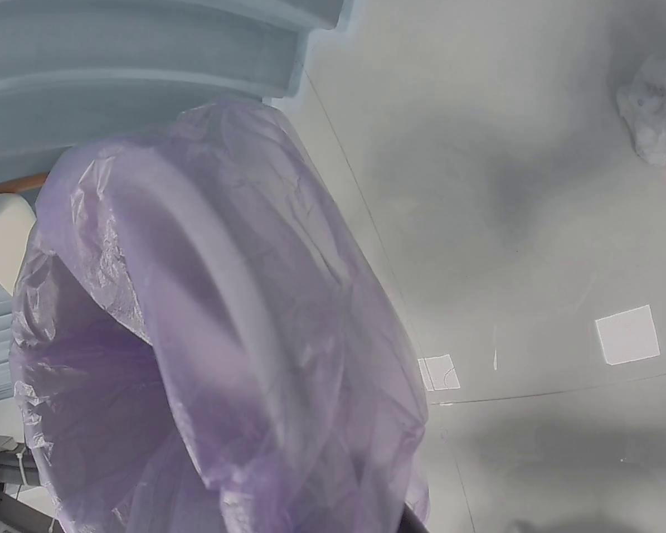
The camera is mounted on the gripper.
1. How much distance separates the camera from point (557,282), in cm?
30.4
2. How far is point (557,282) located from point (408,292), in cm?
23.9
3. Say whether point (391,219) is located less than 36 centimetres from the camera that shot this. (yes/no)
no
